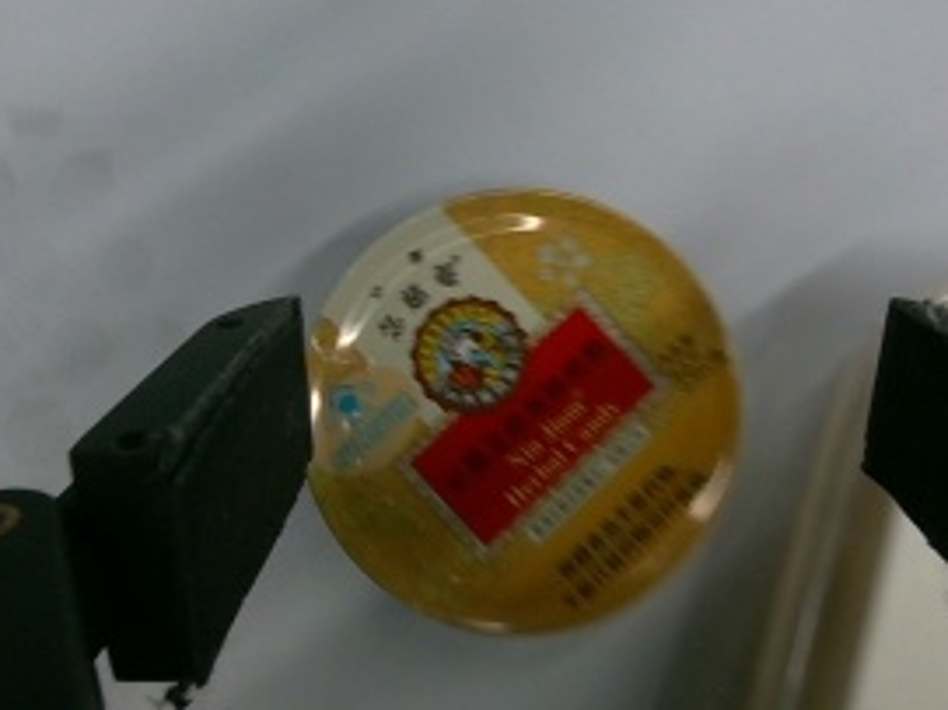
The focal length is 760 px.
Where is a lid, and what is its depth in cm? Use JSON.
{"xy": [526, 400], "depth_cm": 12.0}
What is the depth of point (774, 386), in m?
0.145
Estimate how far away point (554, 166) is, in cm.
14.8
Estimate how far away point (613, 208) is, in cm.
14.7
